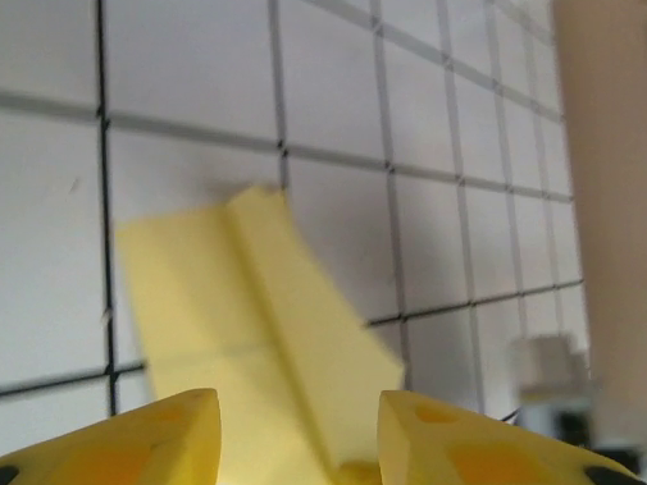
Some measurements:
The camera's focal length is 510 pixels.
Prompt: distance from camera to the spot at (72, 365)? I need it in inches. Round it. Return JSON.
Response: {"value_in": 7}

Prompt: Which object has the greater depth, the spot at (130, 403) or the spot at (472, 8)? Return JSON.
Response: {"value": "spot at (472, 8)"}

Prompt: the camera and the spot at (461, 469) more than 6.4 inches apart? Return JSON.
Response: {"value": false}

